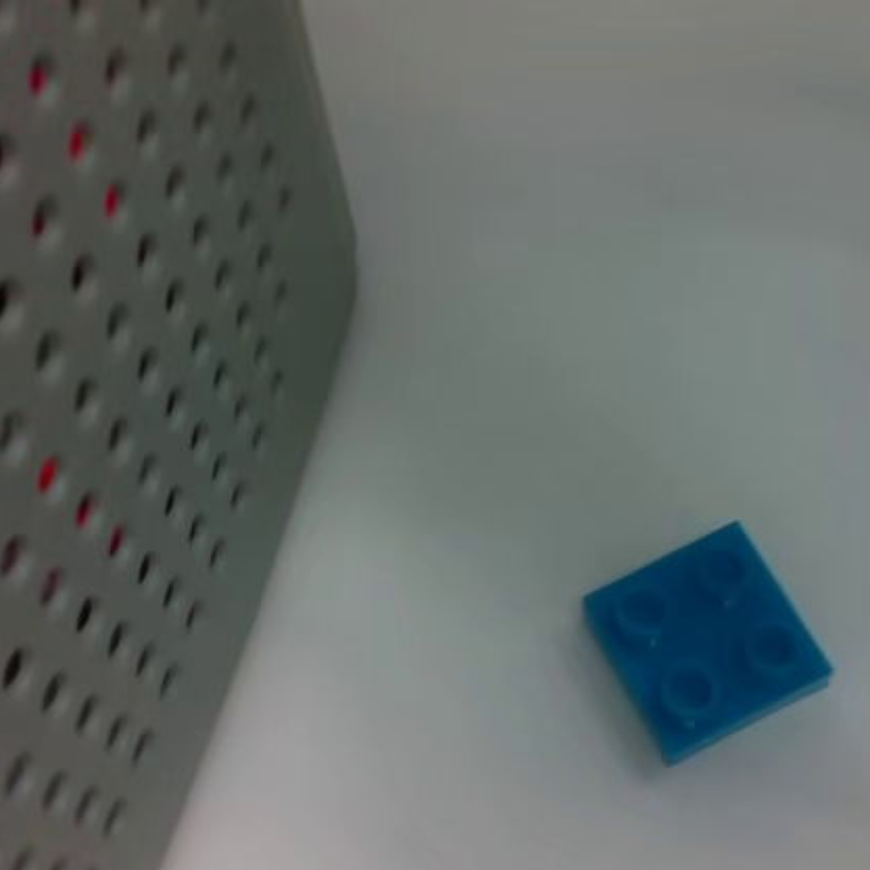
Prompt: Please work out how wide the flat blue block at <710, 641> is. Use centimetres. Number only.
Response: 3.2

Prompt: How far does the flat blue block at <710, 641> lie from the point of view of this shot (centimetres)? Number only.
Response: 21.8

